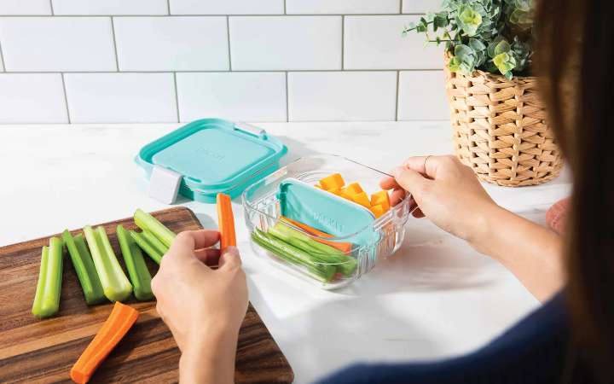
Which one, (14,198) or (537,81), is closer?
(537,81)

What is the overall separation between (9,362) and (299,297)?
32cm

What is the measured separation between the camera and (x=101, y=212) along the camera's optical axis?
980 mm

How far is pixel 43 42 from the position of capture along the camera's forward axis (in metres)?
1.19

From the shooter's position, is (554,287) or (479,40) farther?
(479,40)

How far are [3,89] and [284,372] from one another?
34.5 inches

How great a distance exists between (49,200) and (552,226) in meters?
0.74

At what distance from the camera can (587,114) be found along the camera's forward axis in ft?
0.96

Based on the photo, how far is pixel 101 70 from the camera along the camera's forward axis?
1216mm

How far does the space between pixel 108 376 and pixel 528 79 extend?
65 centimetres

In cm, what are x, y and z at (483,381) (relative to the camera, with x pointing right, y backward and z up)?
(11, -42, -12)

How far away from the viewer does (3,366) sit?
0.67 metres

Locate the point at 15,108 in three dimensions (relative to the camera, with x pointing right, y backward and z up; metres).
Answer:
(-0.55, -1.25, 0.16)

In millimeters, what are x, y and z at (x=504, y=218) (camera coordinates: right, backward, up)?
(237, -789, -31)

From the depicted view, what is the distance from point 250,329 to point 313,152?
0.50 m

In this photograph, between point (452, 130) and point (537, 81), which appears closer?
point (537, 81)

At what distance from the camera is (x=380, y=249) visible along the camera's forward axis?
82cm

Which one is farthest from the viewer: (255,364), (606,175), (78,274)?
(78,274)

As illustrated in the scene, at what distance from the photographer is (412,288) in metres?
0.80

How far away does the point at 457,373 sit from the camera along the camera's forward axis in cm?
42

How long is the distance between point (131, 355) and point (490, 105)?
58 centimetres

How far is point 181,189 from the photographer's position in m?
1.01

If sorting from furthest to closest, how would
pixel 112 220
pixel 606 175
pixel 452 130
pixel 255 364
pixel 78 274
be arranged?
pixel 452 130, pixel 112 220, pixel 78 274, pixel 255 364, pixel 606 175
